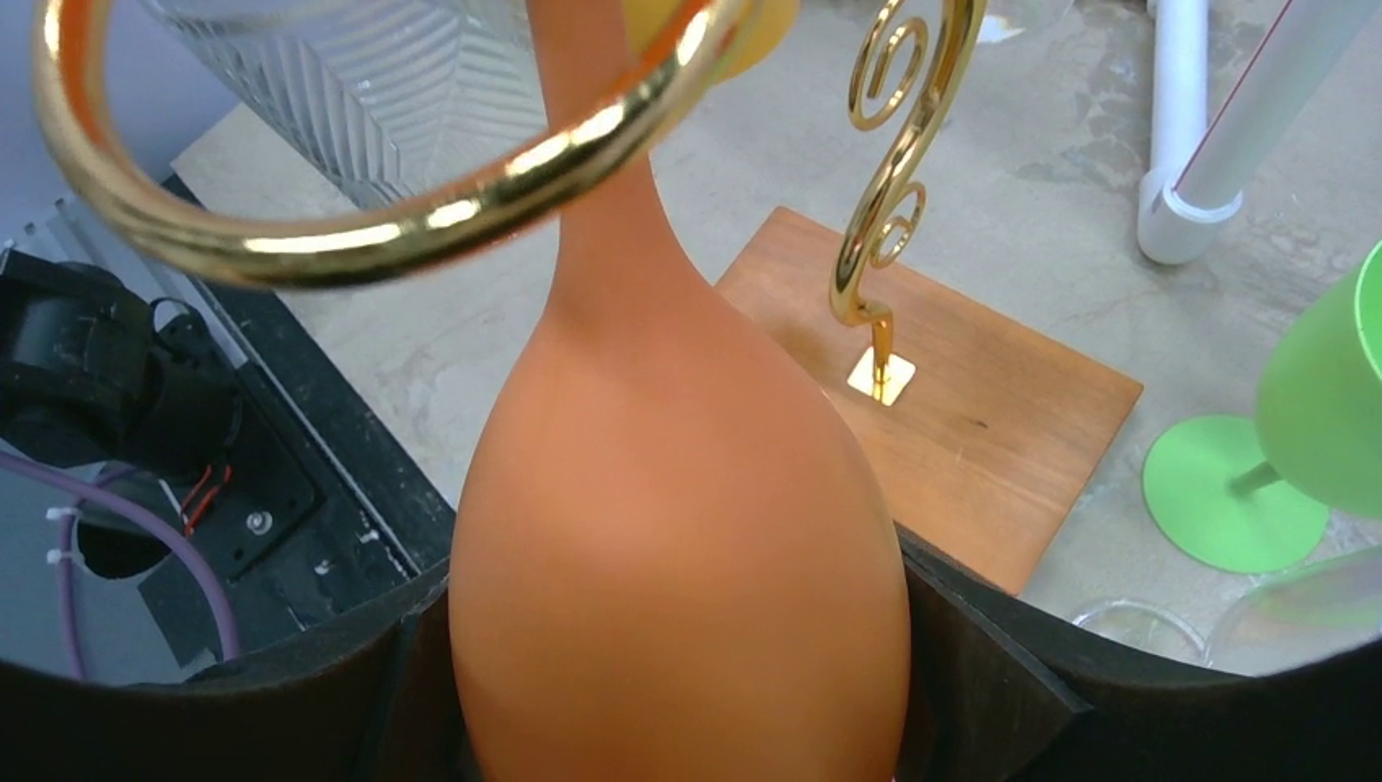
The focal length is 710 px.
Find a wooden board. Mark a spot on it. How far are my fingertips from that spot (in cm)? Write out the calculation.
Where the fingertips would meet: at (695, 526), depth ≈ 14.8 cm
Wooden board: at (986, 447), depth ≈ 33.6 cm
Ahead = object depth - fingertip depth = 33.6 - 14.8 = 18.8 cm
Right of the fingertips ≈ 13.6 cm
Down from the fingertips ≈ -0.4 cm
Distance = sqrt(ahead^2 + right^2 + down^2) = sqrt(18.8^2 + 13.6^2 + (-0.4)^2) = 23.2 cm
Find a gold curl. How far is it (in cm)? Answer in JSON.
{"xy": [880, 56], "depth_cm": 16.7}
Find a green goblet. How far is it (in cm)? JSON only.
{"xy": [1245, 476], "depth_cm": 31.2}
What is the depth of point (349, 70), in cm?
11.9
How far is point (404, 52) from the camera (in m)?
0.12
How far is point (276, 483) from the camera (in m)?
0.42
